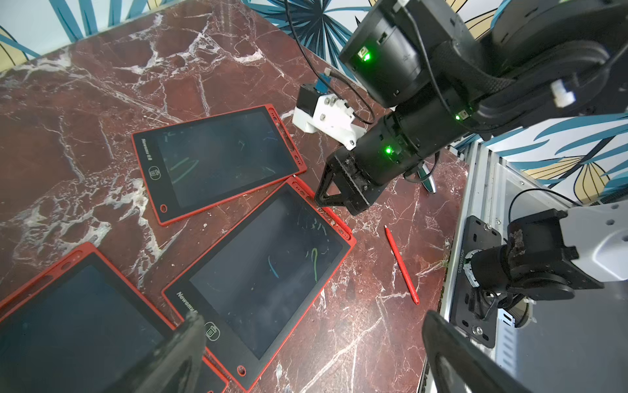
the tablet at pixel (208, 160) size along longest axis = 0.223 m
